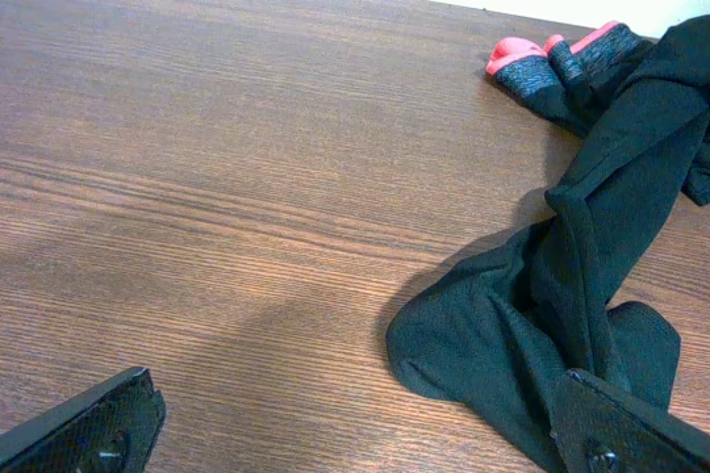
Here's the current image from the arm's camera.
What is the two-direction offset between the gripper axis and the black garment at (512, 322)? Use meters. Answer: 0.073 meters right and 0.049 meters down
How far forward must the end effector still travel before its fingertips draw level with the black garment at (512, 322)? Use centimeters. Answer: ~9.3 centimeters
